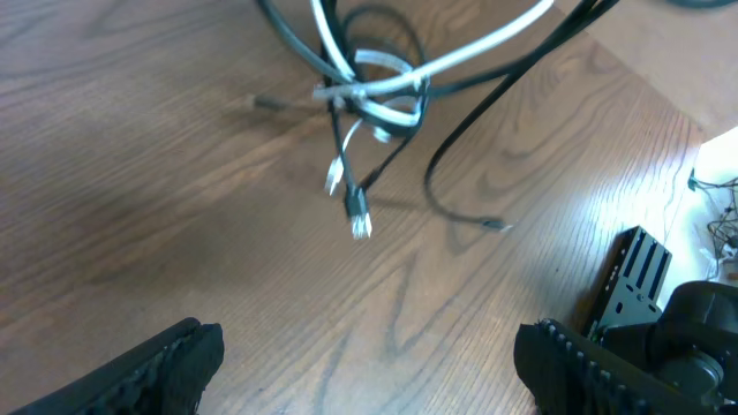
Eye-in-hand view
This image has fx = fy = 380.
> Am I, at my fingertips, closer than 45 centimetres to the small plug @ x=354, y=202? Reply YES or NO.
YES.
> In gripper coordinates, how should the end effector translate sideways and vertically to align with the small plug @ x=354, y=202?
1.9 centimetres left, then 10.5 centimetres down.
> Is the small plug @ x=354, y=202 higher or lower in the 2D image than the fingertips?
Higher.
